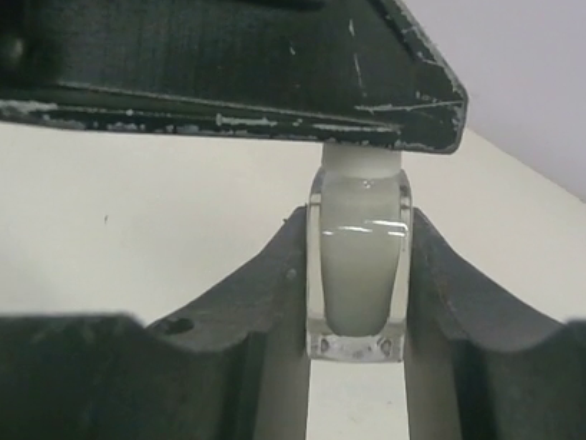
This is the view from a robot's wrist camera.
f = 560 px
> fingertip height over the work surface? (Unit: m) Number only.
0.367
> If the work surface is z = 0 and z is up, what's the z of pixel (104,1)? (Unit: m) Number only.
0.430
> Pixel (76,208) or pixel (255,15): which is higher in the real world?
pixel (255,15)
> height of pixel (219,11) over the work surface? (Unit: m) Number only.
0.429
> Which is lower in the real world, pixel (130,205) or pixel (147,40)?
pixel (130,205)
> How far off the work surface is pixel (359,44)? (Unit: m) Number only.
0.425
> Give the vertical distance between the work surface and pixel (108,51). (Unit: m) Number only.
0.425
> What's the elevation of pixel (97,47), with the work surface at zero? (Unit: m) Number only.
0.425
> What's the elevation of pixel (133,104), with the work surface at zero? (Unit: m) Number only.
0.418
